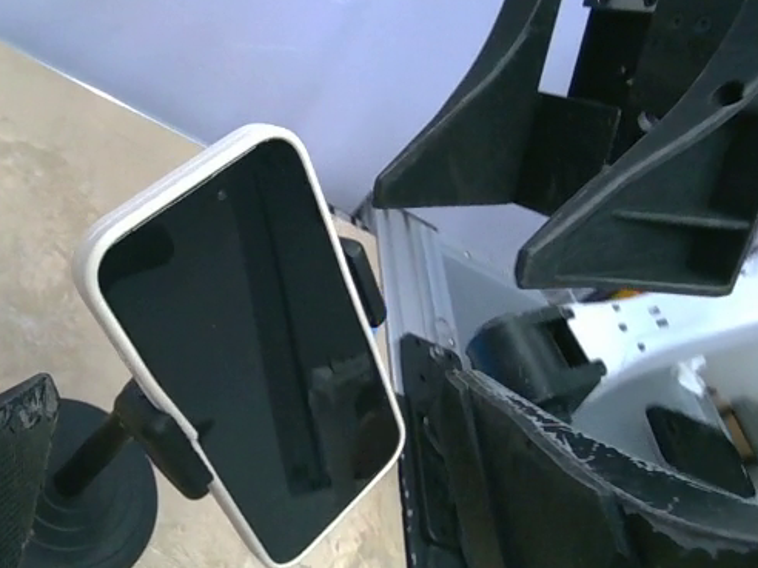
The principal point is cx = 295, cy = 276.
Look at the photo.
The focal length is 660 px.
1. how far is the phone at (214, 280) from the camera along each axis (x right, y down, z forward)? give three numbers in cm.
(-2.3, 0.1, 18.8)
